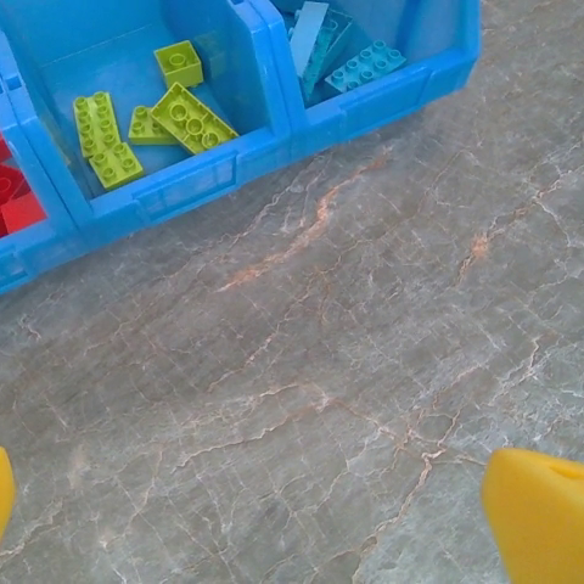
- If you stood in front of the camera, facing it, which way, right or left, would you turn your head to look straight at the lime brick near (181, 114)?
Options: right | left
- right
- If this photo were flipped top-to-bottom, on which side of centre would the lime brick near (181, 114) be: left or right?
Options: left | right
- left
